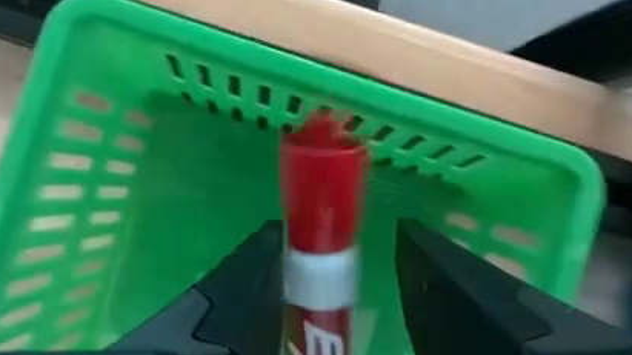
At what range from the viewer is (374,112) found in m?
0.10

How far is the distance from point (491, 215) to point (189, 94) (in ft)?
0.27

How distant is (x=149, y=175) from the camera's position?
0.14 m

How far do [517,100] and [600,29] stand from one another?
0.126 feet

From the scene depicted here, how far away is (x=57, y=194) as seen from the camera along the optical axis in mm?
106

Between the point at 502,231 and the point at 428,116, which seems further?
the point at 502,231

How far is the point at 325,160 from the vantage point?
0.09 m

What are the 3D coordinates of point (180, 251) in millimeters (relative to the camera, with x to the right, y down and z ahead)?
(-40, 22, 146)

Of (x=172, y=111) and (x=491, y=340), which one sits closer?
(x=491, y=340)

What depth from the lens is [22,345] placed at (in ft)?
0.36

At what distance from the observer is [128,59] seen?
105mm

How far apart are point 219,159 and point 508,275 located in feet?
0.30

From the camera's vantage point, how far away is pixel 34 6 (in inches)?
5.08

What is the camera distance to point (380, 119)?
102mm

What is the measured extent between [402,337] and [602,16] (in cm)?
12.1

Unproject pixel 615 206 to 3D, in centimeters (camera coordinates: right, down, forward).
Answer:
(8.3, 0.8, 14.0)

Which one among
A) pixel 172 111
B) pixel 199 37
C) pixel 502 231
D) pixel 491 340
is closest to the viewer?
pixel 491 340

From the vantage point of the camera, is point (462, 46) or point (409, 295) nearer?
point (409, 295)

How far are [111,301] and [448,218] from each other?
100 millimetres

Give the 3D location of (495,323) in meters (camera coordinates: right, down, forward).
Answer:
(0.024, 0.019, 0.067)

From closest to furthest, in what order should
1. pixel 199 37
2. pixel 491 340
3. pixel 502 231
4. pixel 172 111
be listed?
pixel 491 340 → pixel 199 37 → pixel 502 231 → pixel 172 111

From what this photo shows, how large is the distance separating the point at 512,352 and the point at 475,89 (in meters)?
0.10

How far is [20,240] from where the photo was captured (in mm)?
97
